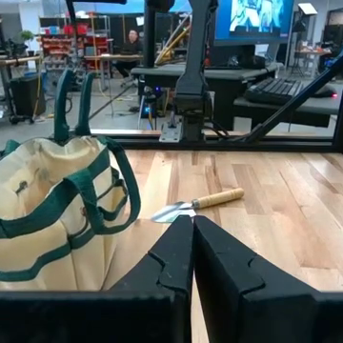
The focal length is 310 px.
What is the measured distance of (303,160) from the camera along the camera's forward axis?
70.2 centimetres

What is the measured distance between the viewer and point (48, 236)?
9.31 inches

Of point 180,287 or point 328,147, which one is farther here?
point 328,147

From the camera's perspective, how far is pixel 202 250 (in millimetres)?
87

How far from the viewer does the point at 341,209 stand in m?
0.52

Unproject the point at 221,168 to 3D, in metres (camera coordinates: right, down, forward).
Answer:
(0.106, -0.005, 0.659)

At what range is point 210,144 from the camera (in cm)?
77.2

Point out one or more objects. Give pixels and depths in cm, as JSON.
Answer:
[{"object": "bag", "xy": [42, 215], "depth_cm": 22.9}]

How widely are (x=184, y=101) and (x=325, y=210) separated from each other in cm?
39.0

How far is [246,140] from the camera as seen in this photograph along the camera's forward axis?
0.78 metres

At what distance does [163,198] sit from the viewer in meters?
0.55

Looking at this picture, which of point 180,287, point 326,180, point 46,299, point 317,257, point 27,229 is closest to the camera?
point 46,299

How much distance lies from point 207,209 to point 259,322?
46.3 cm

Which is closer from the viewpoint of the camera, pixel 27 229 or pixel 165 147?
pixel 27 229

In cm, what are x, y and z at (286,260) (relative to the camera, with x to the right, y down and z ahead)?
(14.7, 11.4, 39.7)

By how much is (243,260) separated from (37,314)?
1.90 inches

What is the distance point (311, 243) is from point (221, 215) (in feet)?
0.45

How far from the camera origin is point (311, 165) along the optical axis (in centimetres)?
68.0
